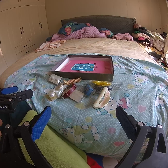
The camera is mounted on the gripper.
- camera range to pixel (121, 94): 27.5 centimeters
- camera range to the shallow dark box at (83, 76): 34.5 centimeters
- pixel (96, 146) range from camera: 19.5 centimeters
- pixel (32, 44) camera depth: 189.8 centimeters
